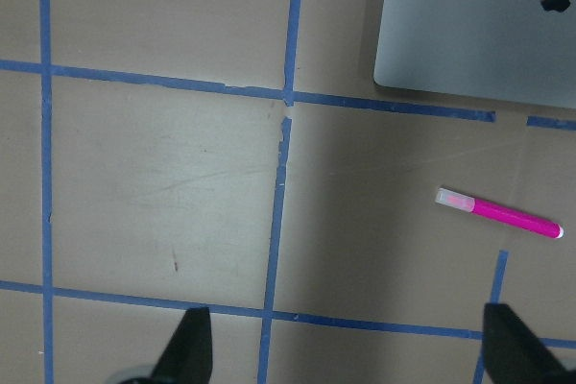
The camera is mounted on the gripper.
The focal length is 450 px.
<question>Along the line the hand is pointing, how far ahead of the fingertips does the magenta pen located at (x=536, y=225) lie, in inches?</question>
<answer>11.6</answer>
<question>Compute the lateral displacement of the magenta pen located at (x=536, y=225) from the center of the fingertips. Use inches. Use signs: + is left.</question>
<answer>-8.6</answer>
